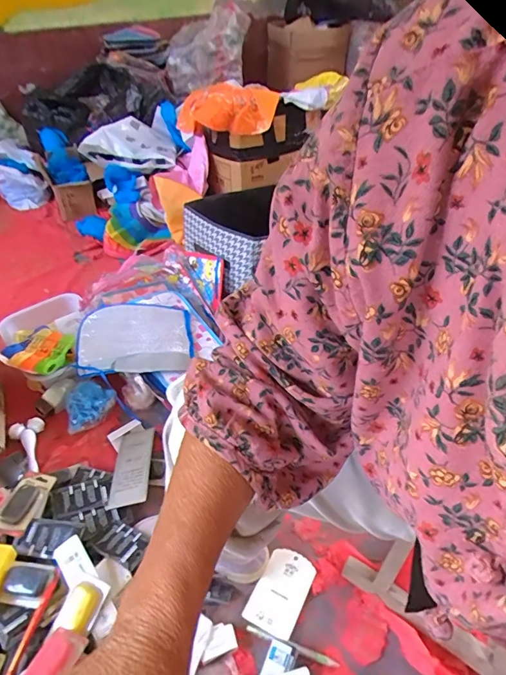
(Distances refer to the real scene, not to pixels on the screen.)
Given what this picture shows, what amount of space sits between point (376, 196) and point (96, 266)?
52.30 inches

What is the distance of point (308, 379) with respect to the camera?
0.31 m

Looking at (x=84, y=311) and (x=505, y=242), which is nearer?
(x=505, y=242)

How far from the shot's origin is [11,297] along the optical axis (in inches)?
50.01

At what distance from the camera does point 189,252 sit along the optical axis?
1.21 meters

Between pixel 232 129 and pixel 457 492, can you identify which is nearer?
pixel 457 492

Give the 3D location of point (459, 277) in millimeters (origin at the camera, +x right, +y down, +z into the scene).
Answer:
(92, -27, 191)

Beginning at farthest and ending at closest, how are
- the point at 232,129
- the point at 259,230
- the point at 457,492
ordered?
the point at 232,129
the point at 259,230
the point at 457,492

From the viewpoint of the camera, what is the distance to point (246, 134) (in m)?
1.35

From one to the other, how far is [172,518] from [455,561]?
0.17m

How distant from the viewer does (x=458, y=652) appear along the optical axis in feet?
1.95

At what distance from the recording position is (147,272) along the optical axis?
1.19 m

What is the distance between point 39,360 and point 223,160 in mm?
889

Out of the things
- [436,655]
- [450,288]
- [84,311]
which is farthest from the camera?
[84,311]

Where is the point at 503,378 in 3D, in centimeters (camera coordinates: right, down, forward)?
(9.4, 1.5, 15.9)

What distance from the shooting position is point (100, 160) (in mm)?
1617

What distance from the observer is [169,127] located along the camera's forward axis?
1.80m

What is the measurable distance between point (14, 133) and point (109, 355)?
1.89 meters

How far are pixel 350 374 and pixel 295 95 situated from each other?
132.2cm

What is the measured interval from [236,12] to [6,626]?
276.2 centimetres

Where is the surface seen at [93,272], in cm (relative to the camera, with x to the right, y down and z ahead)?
(-50.2, -20.4, 134.4)

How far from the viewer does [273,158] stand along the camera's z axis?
143.7 cm
